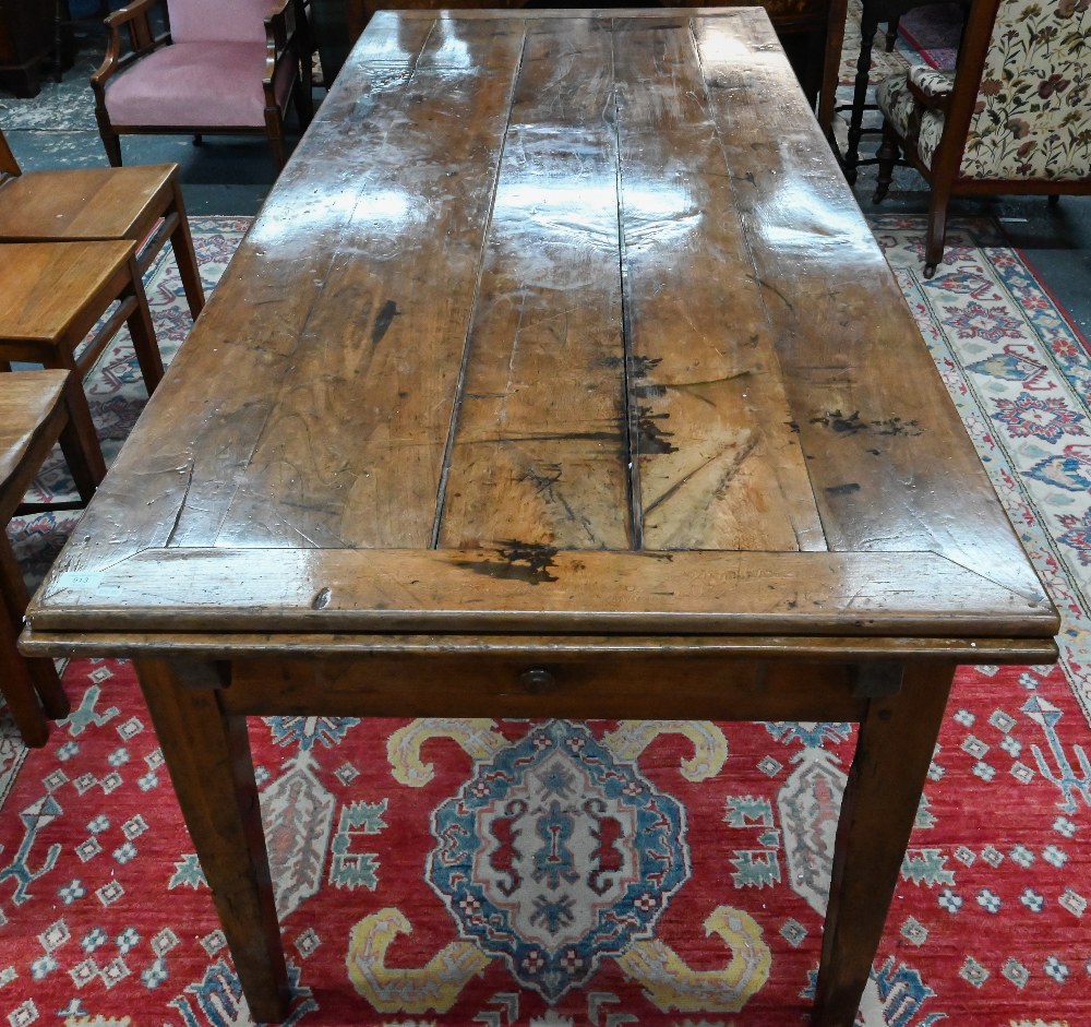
In terms of depth, which comes first from the camera: the table top at 554,375 or the chair cushion at 195,86?
A. the chair cushion
B. the table top
B.
In terms of depth, which comes first from the camera: pixel 398,321 or the wooden plank at 549,593?
A. the wooden plank at 549,593
B. pixel 398,321
A.
What depth would a depth sensor at the camera report for the table apron at 554,688?
A. 166 cm
B. 304 cm
A.
Determine whether the table leg at 222,820 is positioned at a distance of less than 380 cm from the camera.
A. Yes
B. No
A.
